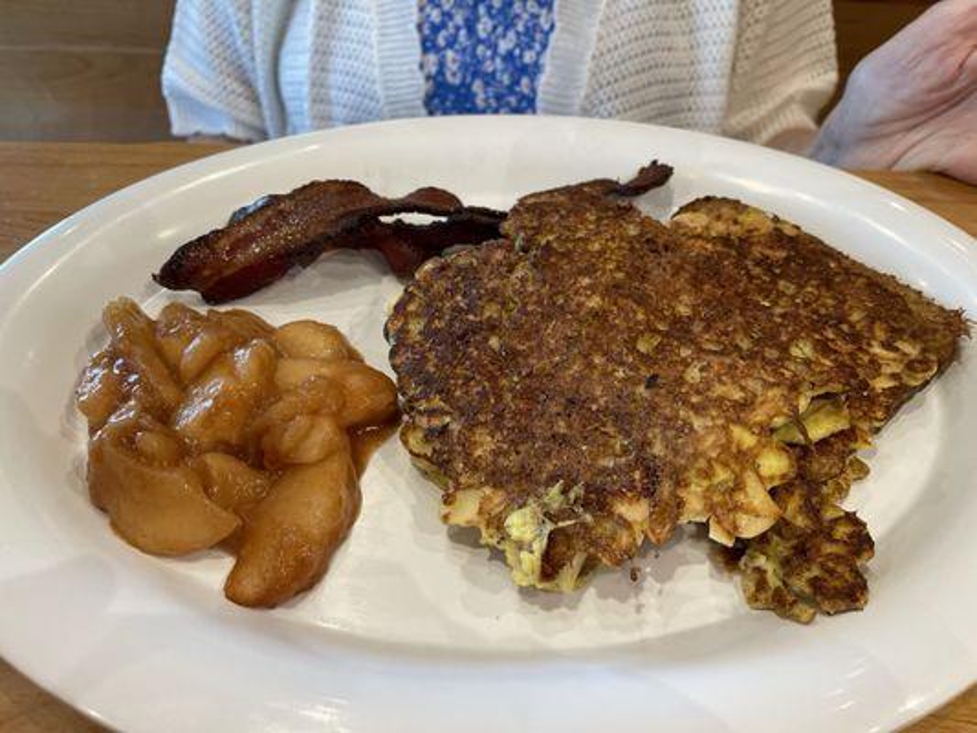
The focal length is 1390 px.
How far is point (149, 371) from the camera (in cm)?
40.6
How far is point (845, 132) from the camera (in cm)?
55.5
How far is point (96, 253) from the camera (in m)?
0.457
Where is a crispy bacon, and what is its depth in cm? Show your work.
Location: (340, 226)
Edge pixels: (153, 277), (669, 175)
Size in pixels = √((669 - 153)² + (277 - 175)²) = 526 px
Actual size ≈ 17.5 cm
Depth = focal length × actual size / size in pixels = 1390 × 17.5 / 526 = 46.2 cm
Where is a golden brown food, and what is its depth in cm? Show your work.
Location: (657, 387)
Edge pixels: (393, 365), (921, 387)
Size in pixels = √((921 - 393)² + (387 - 365)²) = 528 px
Actual size ≈ 15.1 cm
Depth = focal length × actual size / size in pixels = 1390 × 15.1 / 528 = 39.8 cm
